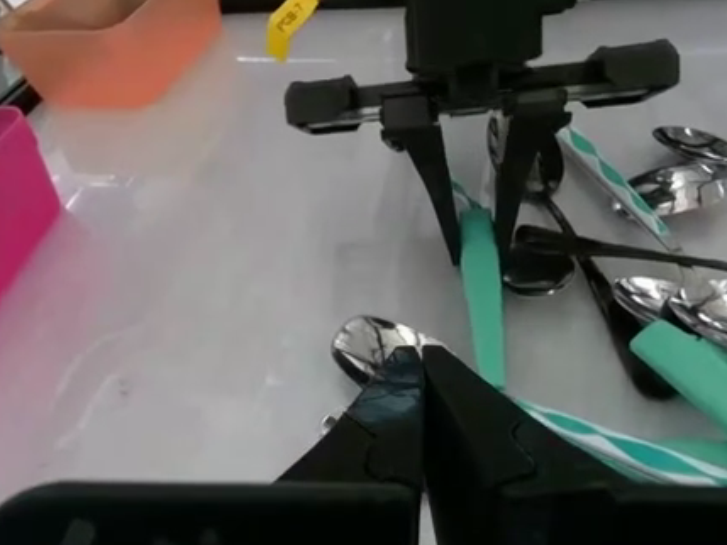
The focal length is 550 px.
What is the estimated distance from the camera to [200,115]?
43.7 cm

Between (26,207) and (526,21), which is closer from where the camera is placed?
(526,21)

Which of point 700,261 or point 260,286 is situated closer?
point 700,261

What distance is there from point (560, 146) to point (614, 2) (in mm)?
237

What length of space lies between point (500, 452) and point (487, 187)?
0.29 meters

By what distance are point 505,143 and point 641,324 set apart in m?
0.10

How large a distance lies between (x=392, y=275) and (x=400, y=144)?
0.224 ft

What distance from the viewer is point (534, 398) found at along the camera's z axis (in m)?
0.24

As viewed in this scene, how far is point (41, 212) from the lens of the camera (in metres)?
0.35

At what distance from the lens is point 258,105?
43.7cm

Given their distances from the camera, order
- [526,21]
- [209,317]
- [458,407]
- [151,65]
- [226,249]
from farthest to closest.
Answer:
1. [151,65]
2. [226,249]
3. [209,317]
4. [526,21]
5. [458,407]

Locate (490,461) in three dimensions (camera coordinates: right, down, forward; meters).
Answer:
(0.015, 0.022, 0.063)

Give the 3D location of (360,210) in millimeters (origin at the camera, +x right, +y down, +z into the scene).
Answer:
(-2, -37, 335)

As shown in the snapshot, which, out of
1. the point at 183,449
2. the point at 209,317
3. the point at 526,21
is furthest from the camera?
the point at 209,317

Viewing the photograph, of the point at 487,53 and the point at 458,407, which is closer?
the point at 458,407

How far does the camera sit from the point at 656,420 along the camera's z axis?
22.2cm

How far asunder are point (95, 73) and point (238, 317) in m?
0.28

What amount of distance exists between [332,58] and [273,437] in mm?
354

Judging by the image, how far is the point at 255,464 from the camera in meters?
0.23

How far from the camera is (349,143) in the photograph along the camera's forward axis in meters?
0.39

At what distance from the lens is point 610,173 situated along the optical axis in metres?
0.31

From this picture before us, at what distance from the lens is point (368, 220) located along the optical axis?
32.8 centimetres

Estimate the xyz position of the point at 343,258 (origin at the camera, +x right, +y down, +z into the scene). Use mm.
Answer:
(-12, -8, 309)
